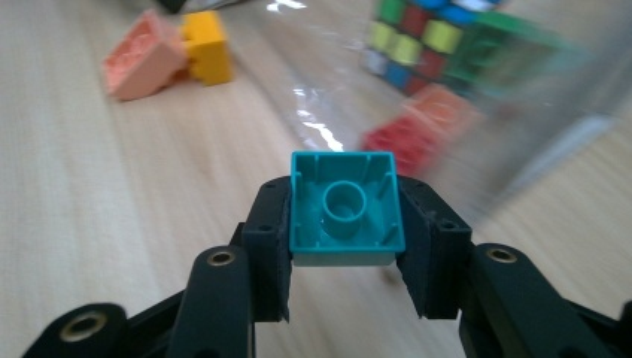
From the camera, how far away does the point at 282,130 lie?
0.645ft

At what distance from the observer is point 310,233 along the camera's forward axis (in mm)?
97

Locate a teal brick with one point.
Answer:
(348, 209)

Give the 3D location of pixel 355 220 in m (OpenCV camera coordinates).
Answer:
(0.011, 0.011, 0.090)

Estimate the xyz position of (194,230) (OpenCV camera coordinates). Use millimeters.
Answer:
(-59, 25, 159)

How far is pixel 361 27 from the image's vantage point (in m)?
0.258

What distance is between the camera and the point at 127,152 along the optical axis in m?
0.180

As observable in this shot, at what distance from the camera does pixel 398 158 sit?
172 millimetres

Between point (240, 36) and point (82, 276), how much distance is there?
185 millimetres

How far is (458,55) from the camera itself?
0.183 meters

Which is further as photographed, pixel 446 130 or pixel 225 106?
pixel 225 106

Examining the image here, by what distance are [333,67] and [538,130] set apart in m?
0.144

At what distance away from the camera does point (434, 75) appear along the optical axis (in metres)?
0.198

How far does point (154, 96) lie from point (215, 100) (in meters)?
0.038

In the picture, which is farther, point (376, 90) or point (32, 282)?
point (376, 90)

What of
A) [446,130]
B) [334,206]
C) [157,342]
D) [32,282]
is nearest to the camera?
[157,342]

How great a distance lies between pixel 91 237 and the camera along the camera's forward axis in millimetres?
153

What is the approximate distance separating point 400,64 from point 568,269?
148 millimetres
